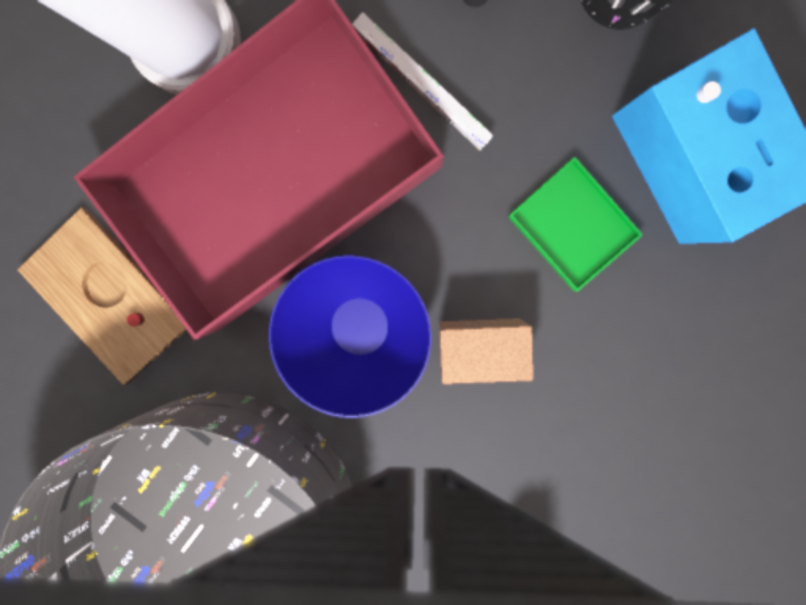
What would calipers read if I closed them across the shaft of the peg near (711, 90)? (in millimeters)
11
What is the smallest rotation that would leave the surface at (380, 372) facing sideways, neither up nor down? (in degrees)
37
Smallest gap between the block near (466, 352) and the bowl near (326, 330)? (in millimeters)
9
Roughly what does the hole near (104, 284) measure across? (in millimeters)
40
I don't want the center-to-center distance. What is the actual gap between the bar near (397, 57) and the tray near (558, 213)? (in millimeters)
57
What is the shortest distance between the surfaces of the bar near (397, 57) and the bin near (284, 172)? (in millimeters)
5
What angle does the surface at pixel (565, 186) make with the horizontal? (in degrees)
0
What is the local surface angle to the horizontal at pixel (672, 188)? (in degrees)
90
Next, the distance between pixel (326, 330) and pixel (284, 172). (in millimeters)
139
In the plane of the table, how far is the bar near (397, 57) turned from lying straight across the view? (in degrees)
43
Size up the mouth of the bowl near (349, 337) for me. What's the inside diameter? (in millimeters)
121
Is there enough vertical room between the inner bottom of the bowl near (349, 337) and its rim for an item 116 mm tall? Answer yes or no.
no
